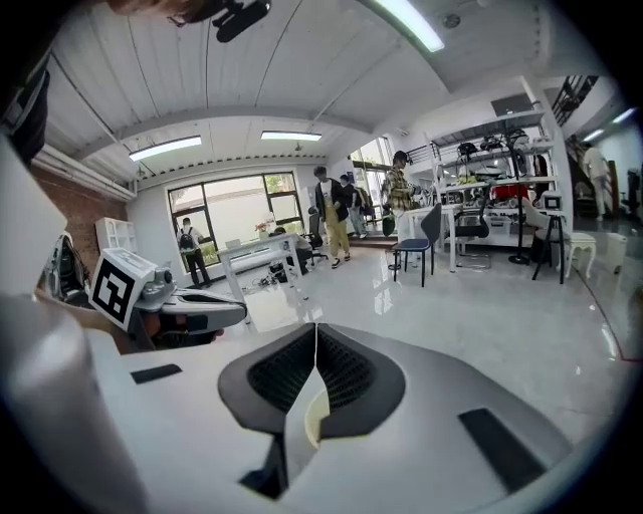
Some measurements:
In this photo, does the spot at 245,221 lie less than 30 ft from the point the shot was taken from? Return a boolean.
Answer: true
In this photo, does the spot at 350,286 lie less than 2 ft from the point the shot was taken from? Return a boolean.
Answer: false
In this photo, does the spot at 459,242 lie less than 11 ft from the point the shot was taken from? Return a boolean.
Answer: true
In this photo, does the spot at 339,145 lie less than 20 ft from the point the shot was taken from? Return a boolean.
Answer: true
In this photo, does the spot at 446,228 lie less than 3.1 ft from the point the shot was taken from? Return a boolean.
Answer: false
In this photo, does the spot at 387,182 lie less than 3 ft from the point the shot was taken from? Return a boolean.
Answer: false
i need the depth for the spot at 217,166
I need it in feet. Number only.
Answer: 9.9
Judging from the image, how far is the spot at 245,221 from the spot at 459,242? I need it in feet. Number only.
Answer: 15.3
